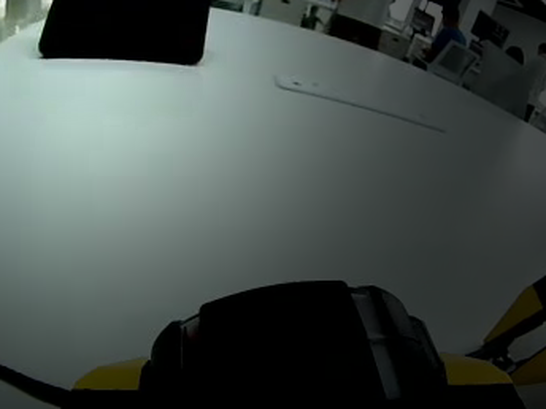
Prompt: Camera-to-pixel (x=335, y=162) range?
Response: 30.7 centimeters

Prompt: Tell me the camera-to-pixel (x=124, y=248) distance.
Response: 17.3 centimeters

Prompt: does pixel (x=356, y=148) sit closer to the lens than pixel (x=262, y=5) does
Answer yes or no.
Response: yes

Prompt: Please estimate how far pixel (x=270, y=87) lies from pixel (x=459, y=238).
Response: 28.7 centimeters

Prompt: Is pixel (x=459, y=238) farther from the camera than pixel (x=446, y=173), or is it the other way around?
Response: pixel (x=446, y=173)

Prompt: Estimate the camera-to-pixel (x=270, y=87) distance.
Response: 41.1 centimeters

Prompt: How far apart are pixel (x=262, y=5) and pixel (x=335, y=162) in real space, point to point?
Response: 335.6 centimeters

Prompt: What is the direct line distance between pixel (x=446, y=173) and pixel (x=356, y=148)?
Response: 12.7 centimeters

